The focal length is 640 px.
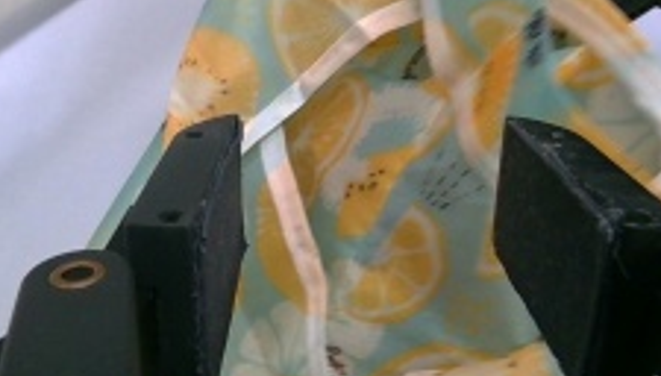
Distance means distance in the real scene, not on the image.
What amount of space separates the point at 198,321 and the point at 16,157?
17.2 centimetres

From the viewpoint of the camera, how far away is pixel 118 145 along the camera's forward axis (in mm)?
239

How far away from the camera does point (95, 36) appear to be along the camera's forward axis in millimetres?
256

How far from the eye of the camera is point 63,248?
21.3cm

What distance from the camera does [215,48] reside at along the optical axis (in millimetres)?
173

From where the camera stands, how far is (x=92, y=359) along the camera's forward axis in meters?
0.058

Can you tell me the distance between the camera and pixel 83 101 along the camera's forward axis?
241 mm

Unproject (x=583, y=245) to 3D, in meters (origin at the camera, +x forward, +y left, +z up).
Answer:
(0.081, -0.031, -0.007)

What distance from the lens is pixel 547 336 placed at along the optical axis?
0.296 feet

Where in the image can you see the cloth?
(377, 189)

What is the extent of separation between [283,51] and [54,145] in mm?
106

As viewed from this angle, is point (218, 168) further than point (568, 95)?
No

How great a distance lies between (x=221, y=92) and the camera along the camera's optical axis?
0.171m

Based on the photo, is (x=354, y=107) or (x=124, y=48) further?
(x=124, y=48)

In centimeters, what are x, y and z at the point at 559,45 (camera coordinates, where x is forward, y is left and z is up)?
(15.1, -5.4, 3.4)

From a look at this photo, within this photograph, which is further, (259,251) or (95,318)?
(259,251)

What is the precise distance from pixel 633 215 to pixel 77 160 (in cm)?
20.0
